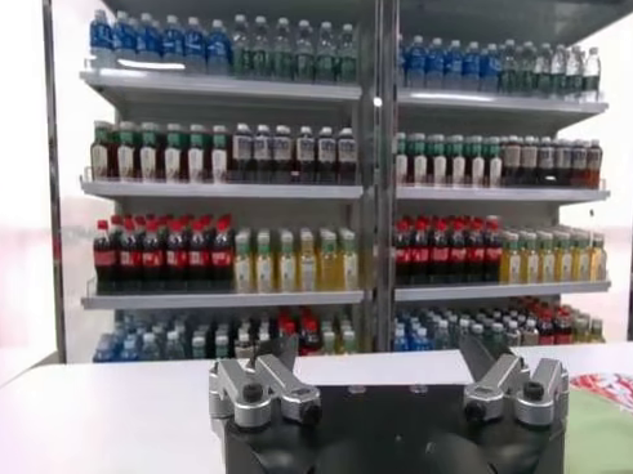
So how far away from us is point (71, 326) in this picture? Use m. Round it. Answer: 1.4
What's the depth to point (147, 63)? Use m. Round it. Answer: 1.4
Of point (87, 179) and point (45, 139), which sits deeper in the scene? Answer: point (45, 139)
